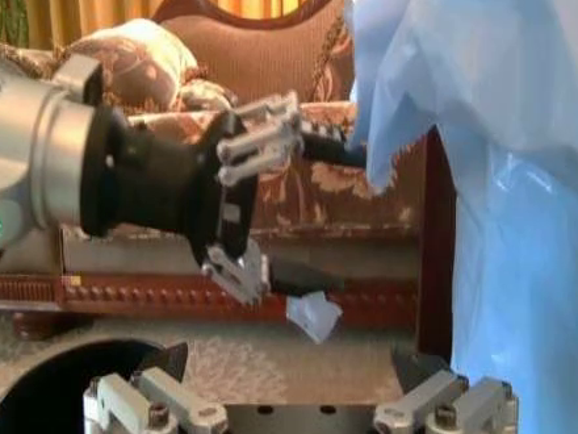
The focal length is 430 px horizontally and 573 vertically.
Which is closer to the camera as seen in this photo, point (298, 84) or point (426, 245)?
point (426, 245)

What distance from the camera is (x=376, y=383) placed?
100.7 centimetres

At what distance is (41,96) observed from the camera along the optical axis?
25.9 cm

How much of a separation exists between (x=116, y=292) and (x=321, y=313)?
3.027 ft

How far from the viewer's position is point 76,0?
8.731 feet

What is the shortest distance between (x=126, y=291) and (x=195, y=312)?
190mm

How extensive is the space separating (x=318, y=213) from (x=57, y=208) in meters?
0.725

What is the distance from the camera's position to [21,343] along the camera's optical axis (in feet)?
3.866

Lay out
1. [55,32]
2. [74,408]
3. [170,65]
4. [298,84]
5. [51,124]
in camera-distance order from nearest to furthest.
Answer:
[51,124]
[74,408]
[170,65]
[298,84]
[55,32]

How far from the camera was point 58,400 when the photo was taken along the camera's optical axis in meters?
0.583

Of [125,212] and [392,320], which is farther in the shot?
[392,320]

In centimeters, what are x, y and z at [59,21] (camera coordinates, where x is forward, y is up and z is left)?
(265.0, 94.1, 147.8)

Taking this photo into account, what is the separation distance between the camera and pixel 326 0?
185.5 centimetres

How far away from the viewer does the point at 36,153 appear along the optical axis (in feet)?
0.809

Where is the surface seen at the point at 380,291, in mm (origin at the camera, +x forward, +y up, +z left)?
(1061, -137, -222)

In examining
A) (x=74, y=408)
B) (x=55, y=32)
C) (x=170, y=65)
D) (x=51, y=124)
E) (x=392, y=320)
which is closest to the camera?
(x=51, y=124)

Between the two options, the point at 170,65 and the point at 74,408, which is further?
the point at 170,65

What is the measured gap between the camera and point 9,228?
0.243 m

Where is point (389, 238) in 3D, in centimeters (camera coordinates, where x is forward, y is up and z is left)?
(103.1, -3.9, -23.7)

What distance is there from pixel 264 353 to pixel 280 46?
1061 mm

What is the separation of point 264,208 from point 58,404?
1.702ft

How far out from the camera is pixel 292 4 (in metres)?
2.430

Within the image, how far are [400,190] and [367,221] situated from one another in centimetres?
8.6
